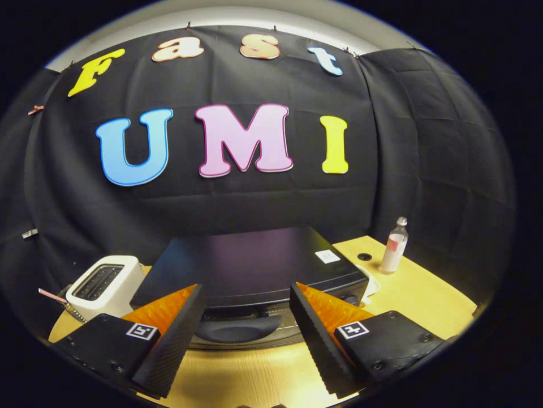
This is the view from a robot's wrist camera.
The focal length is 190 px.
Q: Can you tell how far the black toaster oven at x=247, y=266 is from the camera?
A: Approximately 10.0 inches.
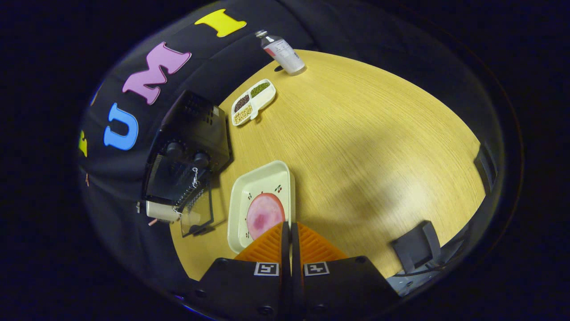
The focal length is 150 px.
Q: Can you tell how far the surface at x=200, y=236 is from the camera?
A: Approximately 13.9 inches.
